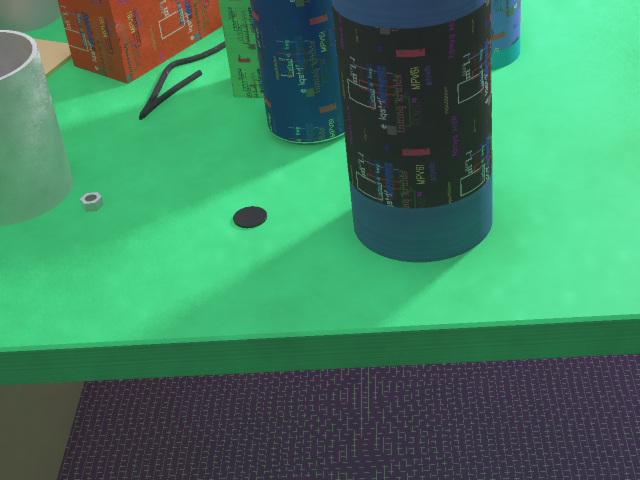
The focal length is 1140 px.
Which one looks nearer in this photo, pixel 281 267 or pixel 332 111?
pixel 281 267

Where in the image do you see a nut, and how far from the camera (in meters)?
[91, 201], 0.764 meters

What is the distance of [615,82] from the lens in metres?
0.837

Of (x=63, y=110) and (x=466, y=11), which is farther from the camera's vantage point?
(x=63, y=110)

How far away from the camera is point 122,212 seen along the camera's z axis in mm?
762

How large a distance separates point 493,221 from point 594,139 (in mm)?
117

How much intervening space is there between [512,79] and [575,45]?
71mm

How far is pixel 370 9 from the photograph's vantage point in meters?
0.596

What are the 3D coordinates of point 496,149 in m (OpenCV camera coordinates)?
(0.121, -0.062, 0.780)

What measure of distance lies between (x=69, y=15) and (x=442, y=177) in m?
0.398

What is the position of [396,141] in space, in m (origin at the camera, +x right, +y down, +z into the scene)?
(0.043, -0.055, 0.639)

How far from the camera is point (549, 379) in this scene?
155.1 centimetres

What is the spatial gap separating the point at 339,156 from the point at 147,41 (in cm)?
21.7

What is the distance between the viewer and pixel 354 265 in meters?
0.691

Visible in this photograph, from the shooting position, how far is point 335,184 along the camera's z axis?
2.508 ft

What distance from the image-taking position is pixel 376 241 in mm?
692

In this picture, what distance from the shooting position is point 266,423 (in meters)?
1.536

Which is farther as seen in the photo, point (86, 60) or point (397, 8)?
point (86, 60)
